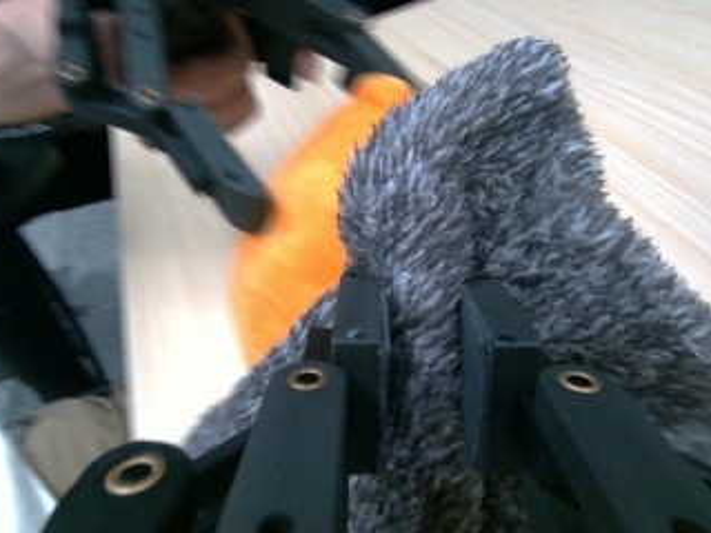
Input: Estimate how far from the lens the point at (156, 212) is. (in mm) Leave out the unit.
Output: 355
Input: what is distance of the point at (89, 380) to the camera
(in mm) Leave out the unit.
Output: 499
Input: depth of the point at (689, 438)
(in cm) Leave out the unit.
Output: 8.5
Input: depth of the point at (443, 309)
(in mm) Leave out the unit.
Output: 87
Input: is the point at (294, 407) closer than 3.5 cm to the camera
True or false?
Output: False.
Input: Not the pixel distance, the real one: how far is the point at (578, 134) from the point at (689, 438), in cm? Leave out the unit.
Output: 5.9
